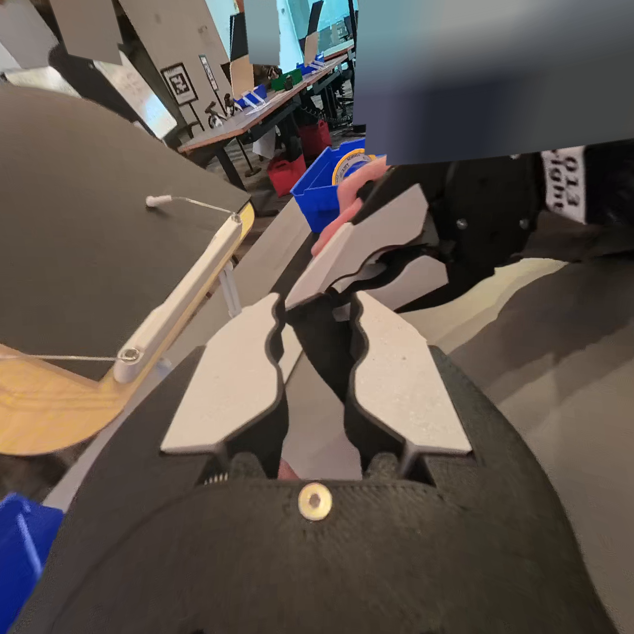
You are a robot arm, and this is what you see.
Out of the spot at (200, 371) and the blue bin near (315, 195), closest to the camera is the spot at (200, 371).
